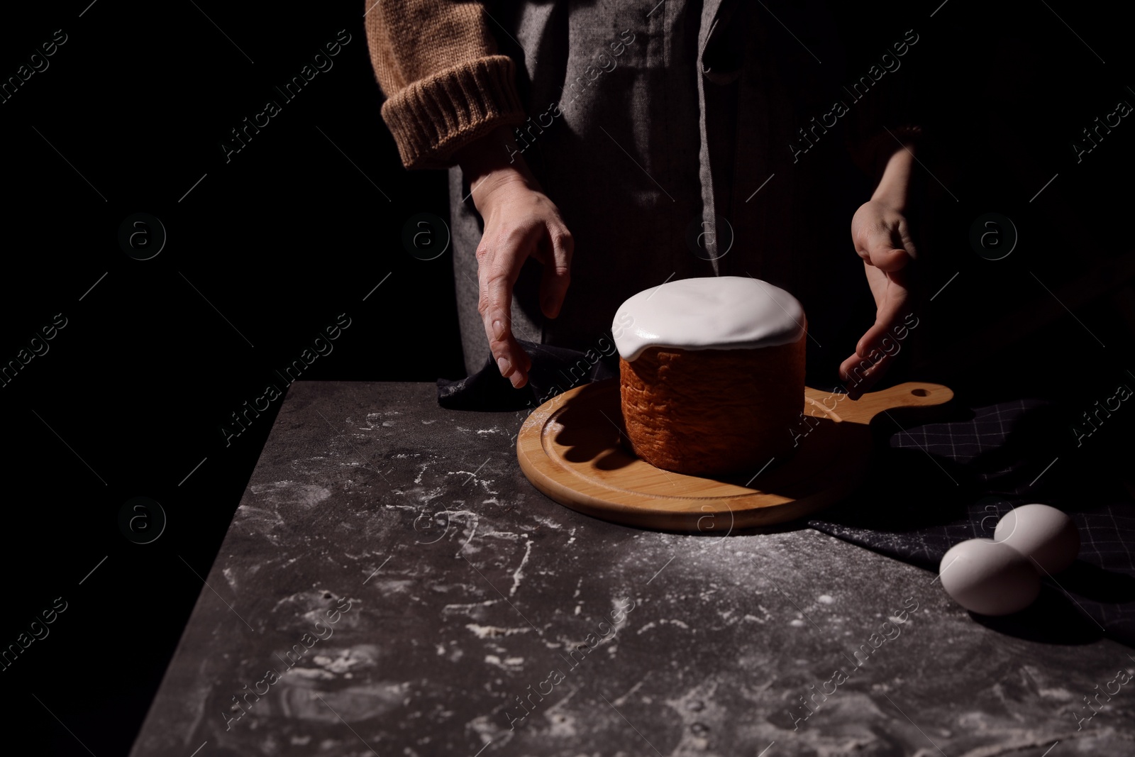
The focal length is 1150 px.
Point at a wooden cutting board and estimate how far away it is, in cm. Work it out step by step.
Location: (711, 505)
Endpoints: (523, 467), (953, 396)
Apparent span = √((953 − 523)² + (467 − 396)²) = 436 px
True span ≈ 29.1 cm
Distance = focal length × true span ÷ apparent span = 1150 × 29.1 ÷ 436 = 76.8 cm
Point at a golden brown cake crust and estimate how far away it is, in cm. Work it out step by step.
Location: (712, 405)
Endpoints: (623, 414), (803, 396)
Apparent span = √((803 − 623)² + (414 − 396)²) = 181 px
True span ≈ 11.9 cm
Distance = focal length × true span ÷ apparent span = 1150 × 11.9 ÷ 181 = 75.6 cm
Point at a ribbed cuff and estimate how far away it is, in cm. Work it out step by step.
Location: (453, 110)
Endpoints: (395, 141), (514, 77)
Apparent span = √((514 − 395)² + (141 − 77)²) = 135 px
True span ≈ 10.4 cm
Distance = focal length × true span ÷ apparent span = 1150 × 10.4 ÷ 135 = 88.6 cm
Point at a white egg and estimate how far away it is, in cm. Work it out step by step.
Location: (989, 577)
Endpoints: (941, 564), (1040, 590)
Apparent span = √((1040 − 941)² + (590 − 564)²) = 102 px
True span ≈ 5.6 cm
Distance = focal length × true span ÷ apparent span = 1150 × 5.6 ÷ 102 = 63.1 cm
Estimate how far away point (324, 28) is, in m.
1.160
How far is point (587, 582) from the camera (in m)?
0.674
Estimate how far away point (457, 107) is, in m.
0.878
